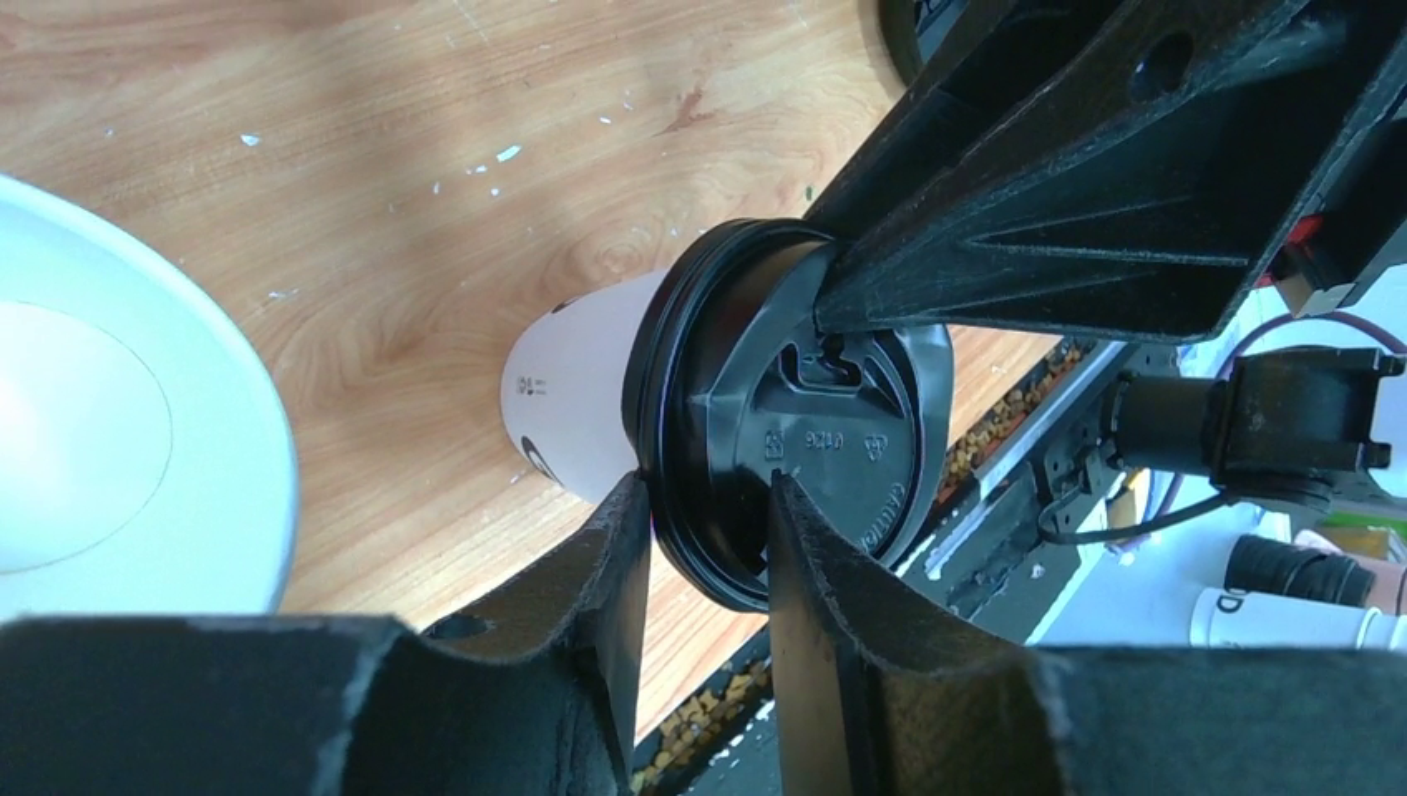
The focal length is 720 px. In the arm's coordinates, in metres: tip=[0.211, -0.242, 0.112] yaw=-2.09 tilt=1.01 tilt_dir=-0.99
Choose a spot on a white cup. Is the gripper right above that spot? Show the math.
White cup: pixel (564, 372)
Spot straight below the gripper: (709, 488)
Gap right in the picture ≈ -0.008 m
Gap up in the picture ≈ 0.024 m
Picture right, in the arm's axes = (cos(yaw), sin(yaw)) = (cos(-2.09), sin(-2.09)) = (-0.496, -0.868)
Picture up, in the arm's axes = (-sin(yaw), cos(yaw)) = (0.868, -0.496)
Move = gap right × picture right + gap up × picture up = -0.008 × (-0.496, -0.868) + 0.024 × (0.868, -0.496) = (0.025, -0.005) m
Target = tip + move = (0.211, -0.242) + (0.025, -0.005) = (0.236, -0.247) m
Length of the move = √(0.025² + (-0.005)²) = 0.025 m
Lined up (within 0.02 m)? 0.025 ≥ 0.02, so no
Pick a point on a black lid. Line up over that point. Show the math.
Black lid: pixel (759, 397)
Spot straight below the gripper: (709, 488)
Gap right in the picture ≈ 0.007 m
Gap up in the picture ≈ 0.019 m
Picture right, in the arm's axes = (cos(yaw), sin(yaw)) = (cos(-2.09), sin(-2.09)) = (-0.496, -0.868)
Picture up, in the arm's axes = (-sin(yaw), cos(yaw)) = (0.868, -0.496)
Move = gap right × picture right + gap up × picture up = 0.007 × (-0.496, -0.868) + 0.019 × (0.868, -0.496) = (0.013, -0.015) m
Target = tip + move = (0.211, -0.242) + (0.013, -0.015) = (0.224, -0.257) m
Length of the move = √(0.013² + (-0.015)²) = 0.01985 m
Lined up before the move (within 0.02 m)? 0.01985 < 0.02, so yes
